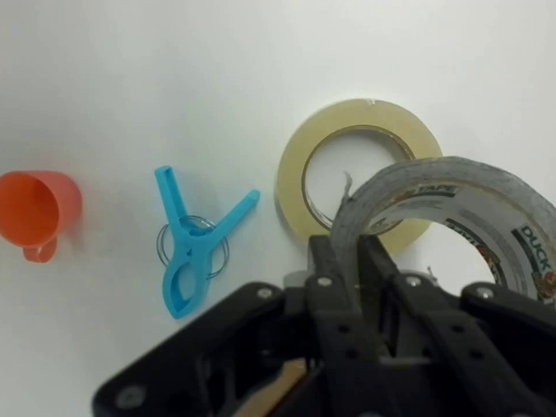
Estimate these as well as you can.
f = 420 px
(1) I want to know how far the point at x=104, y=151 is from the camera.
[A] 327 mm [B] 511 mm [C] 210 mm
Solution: A
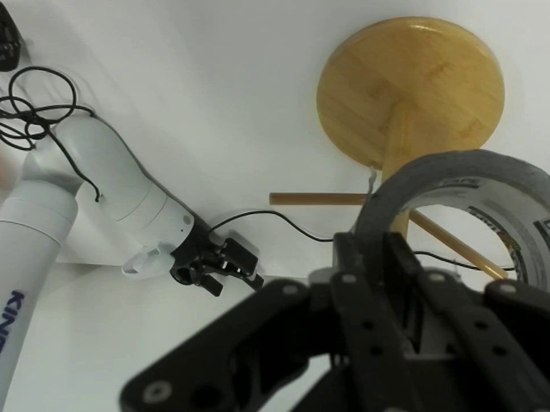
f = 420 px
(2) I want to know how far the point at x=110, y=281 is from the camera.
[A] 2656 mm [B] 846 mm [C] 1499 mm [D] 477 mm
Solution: B
